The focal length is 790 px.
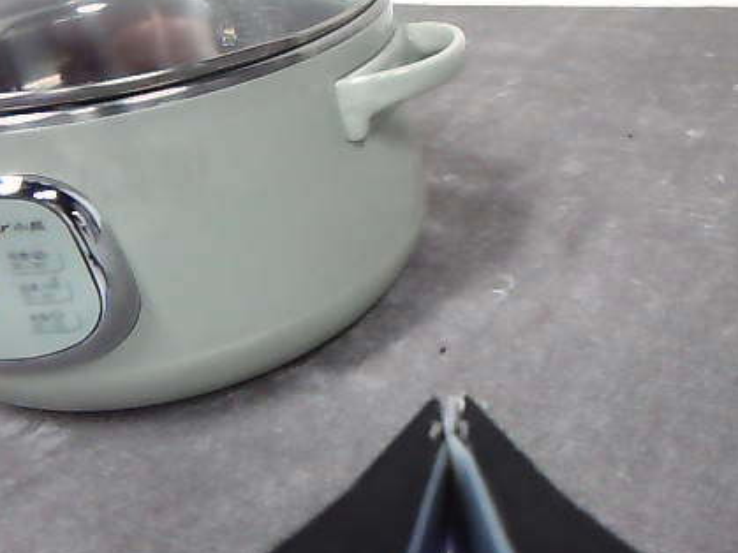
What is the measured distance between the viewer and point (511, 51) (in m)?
0.664

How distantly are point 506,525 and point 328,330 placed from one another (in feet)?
0.825

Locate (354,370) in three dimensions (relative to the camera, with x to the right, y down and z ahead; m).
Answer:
(-0.006, 0.041, 0.345)

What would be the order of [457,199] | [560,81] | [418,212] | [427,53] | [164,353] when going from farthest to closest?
1. [560,81]
2. [457,199]
3. [418,212]
4. [427,53]
5. [164,353]

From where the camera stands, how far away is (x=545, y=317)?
35.6 centimetres

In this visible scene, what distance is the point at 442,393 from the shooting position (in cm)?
32.5

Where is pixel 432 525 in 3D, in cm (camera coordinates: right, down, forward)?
(0.8, 3.2, 10.3)

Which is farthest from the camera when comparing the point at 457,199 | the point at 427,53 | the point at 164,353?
the point at 457,199

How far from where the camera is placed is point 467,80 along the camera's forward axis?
62.5cm

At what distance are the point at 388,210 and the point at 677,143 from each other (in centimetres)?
24.1

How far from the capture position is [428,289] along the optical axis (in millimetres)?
388

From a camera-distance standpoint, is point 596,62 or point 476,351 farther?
point 596,62

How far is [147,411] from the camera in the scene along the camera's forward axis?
0.345 meters

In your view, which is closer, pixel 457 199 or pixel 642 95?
pixel 457 199

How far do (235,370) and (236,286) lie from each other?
0.040 metres

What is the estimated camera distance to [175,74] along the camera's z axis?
264 millimetres

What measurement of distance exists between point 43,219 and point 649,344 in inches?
9.26

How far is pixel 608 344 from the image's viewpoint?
33.3 centimetres

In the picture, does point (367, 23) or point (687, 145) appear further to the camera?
point (687, 145)

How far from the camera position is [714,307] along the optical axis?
0.342 m

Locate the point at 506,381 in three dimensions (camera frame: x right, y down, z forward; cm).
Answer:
(5.7, 4.3, 32.4)

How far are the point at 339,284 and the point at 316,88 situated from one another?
80 mm

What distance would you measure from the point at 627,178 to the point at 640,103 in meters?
0.115
